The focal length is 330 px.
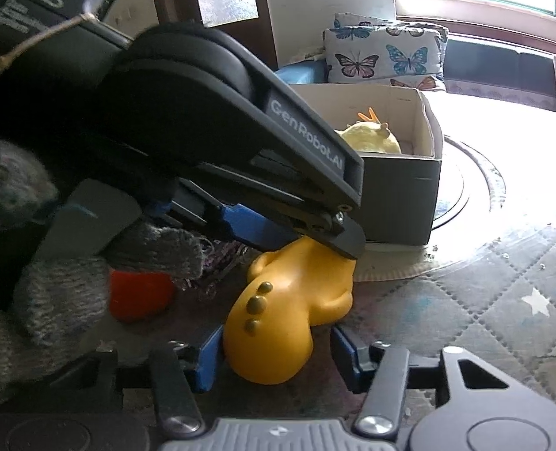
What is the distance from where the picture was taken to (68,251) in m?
0.087

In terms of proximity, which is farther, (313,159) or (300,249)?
(300,249)

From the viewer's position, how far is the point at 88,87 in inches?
2.68

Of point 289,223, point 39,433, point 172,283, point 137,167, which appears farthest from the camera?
point 172,283

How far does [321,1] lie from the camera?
163.2cm

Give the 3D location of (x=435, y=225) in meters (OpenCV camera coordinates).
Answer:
(0.123, -0.002, 0.237)

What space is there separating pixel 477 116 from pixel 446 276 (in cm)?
37.1

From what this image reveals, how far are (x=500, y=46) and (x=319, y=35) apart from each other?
1082mm

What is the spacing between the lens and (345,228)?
14.5 cm

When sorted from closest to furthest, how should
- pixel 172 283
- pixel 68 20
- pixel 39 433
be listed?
pixel 39 433
pixel 68 20
pixel 172 283

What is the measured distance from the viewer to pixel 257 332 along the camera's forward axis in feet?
0.364

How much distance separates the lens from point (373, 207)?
215mm

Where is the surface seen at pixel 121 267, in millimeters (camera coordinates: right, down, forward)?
(-56, 14, 108)

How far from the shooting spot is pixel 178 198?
15.5 cm

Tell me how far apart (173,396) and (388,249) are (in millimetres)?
191

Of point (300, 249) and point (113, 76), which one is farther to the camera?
point (300, 249)

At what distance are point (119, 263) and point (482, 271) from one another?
212mm

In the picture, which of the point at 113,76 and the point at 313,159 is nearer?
the point at 113,76

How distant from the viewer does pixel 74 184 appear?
0.284ft

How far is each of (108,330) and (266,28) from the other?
2.157 metres

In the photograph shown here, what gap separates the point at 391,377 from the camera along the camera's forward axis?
72 millimetres

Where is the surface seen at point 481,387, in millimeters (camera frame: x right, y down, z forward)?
(53, 41, 65)

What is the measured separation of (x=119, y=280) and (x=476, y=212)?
0.915 ft
